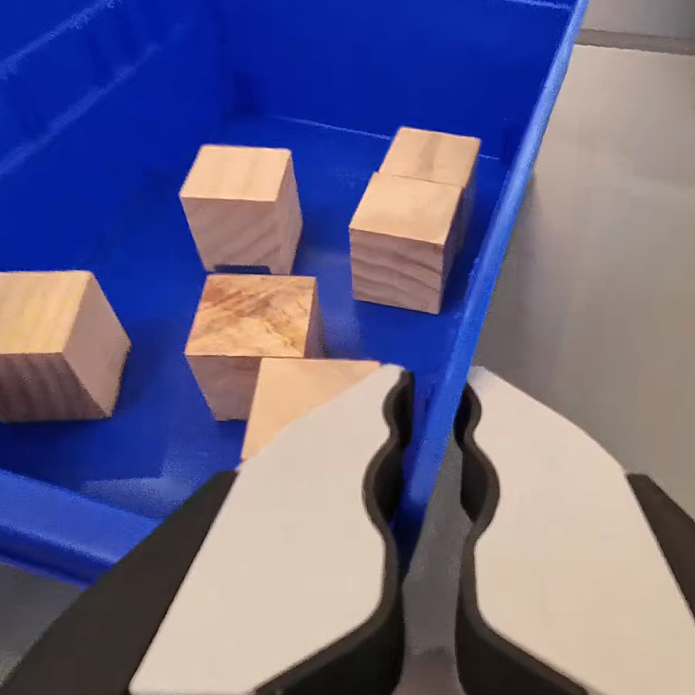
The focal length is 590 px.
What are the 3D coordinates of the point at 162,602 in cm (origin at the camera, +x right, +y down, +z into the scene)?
(-2.2, 3.2, 7.4)

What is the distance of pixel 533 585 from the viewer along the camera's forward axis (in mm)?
70

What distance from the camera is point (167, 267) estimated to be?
11.50 inches

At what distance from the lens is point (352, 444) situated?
3.93 inches

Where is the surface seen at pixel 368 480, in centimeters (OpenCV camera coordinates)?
(0.4, 2.2, 9.2)

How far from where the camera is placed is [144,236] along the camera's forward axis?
0.306 meters

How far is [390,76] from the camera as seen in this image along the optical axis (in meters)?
0.331

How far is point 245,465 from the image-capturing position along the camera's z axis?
9.7 centimetres

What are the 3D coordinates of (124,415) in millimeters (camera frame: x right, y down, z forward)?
(-82, 29, 237)

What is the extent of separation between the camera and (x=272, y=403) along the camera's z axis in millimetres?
188

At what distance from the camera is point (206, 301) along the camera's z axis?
220 mm

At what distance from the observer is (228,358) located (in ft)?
0.673
